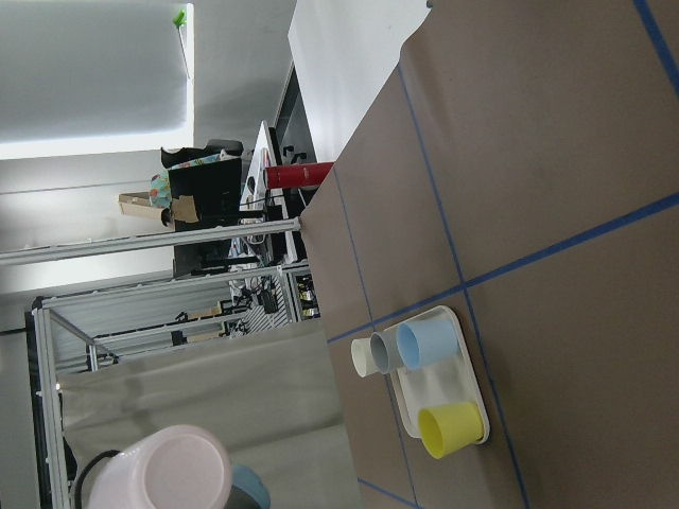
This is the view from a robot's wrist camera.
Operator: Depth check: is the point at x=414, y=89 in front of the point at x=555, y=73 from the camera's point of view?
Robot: no
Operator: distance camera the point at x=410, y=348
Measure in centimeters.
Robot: 79.4
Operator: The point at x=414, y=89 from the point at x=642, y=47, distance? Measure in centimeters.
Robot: 40.6
